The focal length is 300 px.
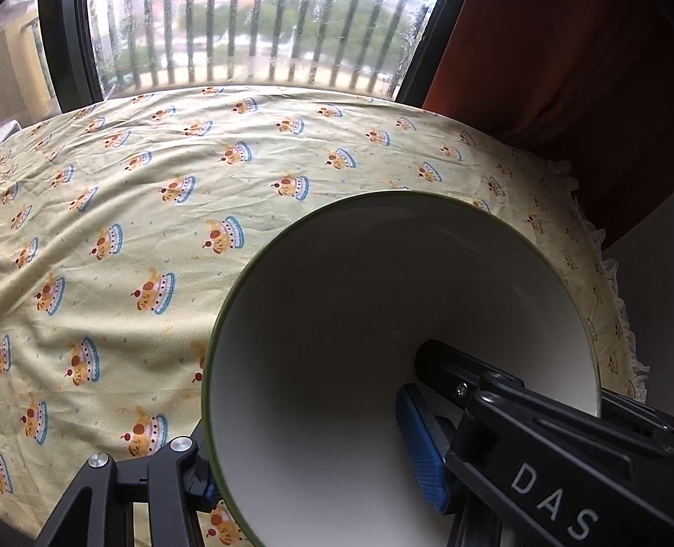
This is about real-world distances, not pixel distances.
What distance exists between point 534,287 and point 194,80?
232.7 cm

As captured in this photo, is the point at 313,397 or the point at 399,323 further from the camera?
the point at 399,323

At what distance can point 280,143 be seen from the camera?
1.079 feet

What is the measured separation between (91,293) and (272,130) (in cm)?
27.5

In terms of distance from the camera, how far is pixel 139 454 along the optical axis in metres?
0.146

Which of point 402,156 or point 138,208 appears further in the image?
point 402,156

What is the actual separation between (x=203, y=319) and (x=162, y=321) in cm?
3.4

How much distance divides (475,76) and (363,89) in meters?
1.792

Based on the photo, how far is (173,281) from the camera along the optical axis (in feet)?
0.718

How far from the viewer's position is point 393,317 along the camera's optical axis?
4.78 inches

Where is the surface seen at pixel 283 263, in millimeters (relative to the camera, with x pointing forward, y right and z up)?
(88, -16, 3)

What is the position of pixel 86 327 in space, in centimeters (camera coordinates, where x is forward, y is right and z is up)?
(17.9, -20.5, -3.7)

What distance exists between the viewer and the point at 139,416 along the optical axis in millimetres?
161

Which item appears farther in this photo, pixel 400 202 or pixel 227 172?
pixel 227 172

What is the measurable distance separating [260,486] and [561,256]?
477mm

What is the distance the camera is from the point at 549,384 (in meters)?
0.092

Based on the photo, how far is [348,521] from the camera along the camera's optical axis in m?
0.073

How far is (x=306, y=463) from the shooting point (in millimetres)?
85

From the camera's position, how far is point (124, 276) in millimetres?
209

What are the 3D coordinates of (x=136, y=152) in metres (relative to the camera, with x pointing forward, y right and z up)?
(0.283, -0.239, 0.157)

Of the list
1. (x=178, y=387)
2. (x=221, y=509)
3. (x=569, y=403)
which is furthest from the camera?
(x=178, y=387)

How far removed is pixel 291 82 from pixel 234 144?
192.3 cm

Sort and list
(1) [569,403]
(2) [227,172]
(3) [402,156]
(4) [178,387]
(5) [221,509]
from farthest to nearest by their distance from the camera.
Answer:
(3) [402,156] → (2) [227,172] → (4) [178,387] → (5) [221,509] → (1) [569,403]
